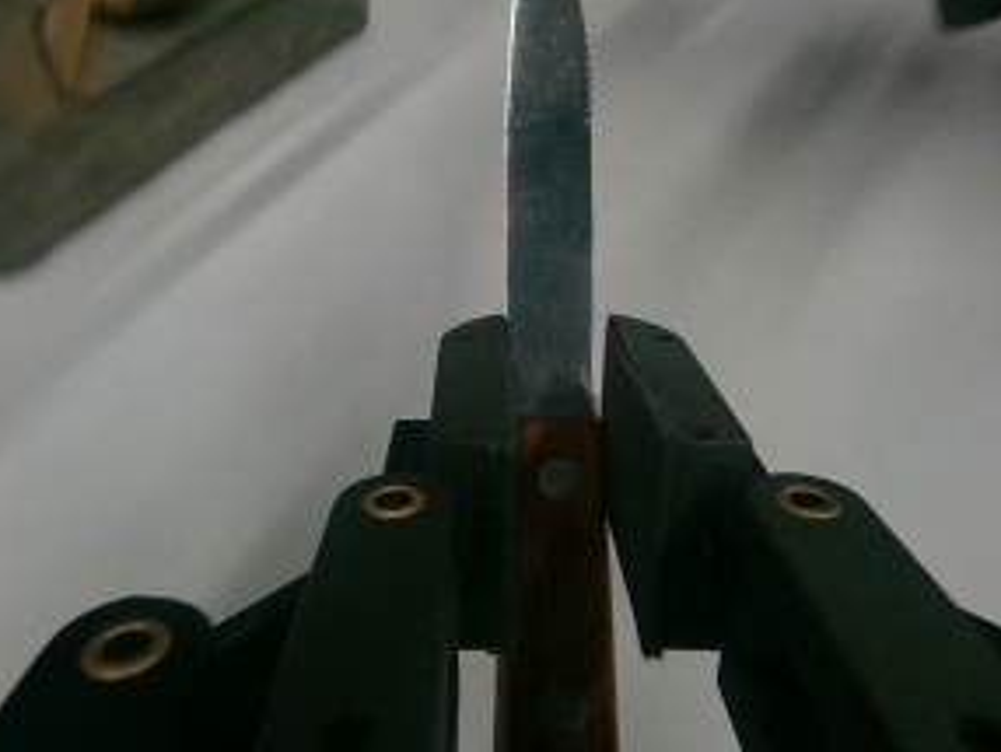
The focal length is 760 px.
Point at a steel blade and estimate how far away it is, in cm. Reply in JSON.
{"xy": [551, 288], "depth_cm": 9.8}
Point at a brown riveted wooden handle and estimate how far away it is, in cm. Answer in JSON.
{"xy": [554, 673], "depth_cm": 7.6}
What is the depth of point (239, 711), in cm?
6.0
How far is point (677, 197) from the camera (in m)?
0.23
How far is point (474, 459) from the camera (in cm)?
7.8
